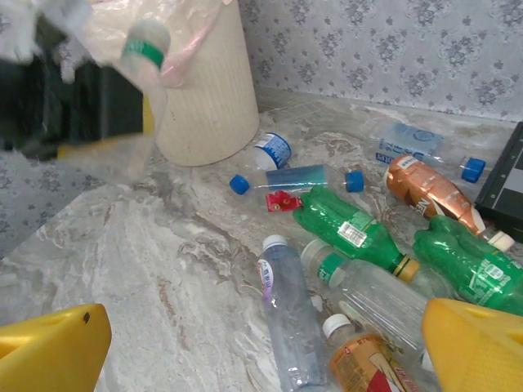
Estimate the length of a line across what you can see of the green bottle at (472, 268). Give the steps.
Physical size ≈ 5.8 cm
Edges: (457, 291), (489, 245)
Size in the image = √((489 − 457)² + (291 − 245)²) = 56 px
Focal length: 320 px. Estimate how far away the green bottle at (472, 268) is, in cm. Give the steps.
Distance from the camera = focal length × physical size ÷ size in the image = 320 × 5.8 ÷ 56 = 33.1 cm
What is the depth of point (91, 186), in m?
0.654
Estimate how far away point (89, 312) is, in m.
0.085
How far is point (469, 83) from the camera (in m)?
0.540
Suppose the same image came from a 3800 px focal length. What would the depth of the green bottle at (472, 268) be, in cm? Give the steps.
Distance from the camera = focal length × physical size ÷ size in the image = 3800 × 5.8 ÷ 56 = 393.6 cm
